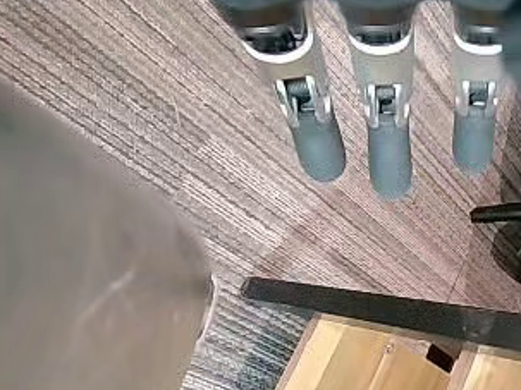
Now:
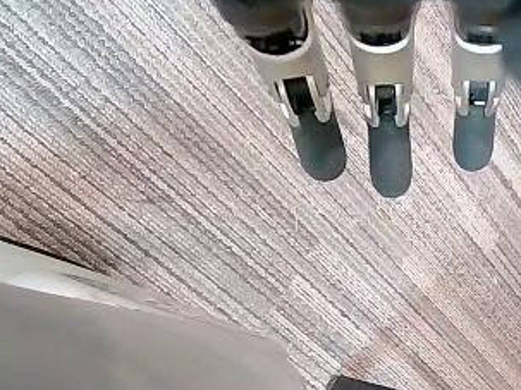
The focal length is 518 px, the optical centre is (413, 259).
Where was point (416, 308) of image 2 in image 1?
[331, 203]
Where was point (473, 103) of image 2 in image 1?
on the gripper
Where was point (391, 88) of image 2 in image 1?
on the gripper
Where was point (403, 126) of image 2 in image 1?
on the gripper
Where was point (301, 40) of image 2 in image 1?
on the gripper
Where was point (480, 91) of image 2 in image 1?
on the gripper
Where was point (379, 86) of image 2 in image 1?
on the gripper
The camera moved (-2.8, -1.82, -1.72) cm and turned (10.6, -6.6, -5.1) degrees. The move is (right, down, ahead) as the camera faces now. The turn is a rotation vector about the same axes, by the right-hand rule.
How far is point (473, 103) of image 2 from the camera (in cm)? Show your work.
Same point in image 1: it moves with the camera, so can't triangulate
Depth by eye ≈ 14.5 cm
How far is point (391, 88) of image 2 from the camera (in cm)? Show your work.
Same point in image 1: it moves with the camera, so can't triangulate
Depth by eye ≈ 13.2 cm
